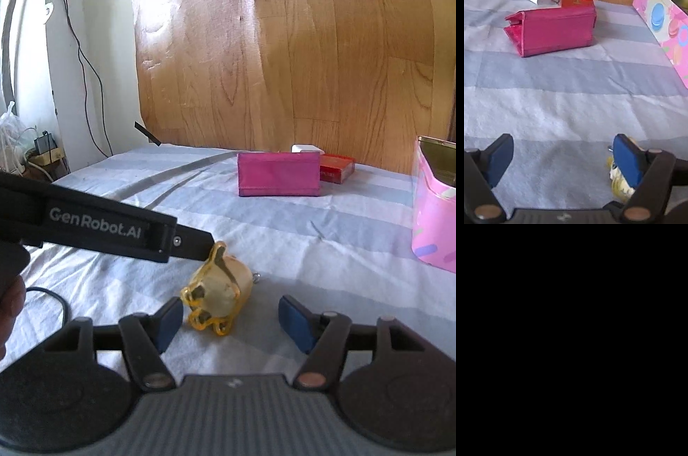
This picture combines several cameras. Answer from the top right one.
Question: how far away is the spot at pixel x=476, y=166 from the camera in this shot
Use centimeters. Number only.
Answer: 8.7

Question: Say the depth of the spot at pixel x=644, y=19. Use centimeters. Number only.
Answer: 42.6

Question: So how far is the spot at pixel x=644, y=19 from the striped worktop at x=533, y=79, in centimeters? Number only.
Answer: 27.9

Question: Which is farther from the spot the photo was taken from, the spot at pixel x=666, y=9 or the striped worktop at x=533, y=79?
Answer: spot at pixel x=666, y=9

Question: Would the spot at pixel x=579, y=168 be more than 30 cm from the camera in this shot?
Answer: no

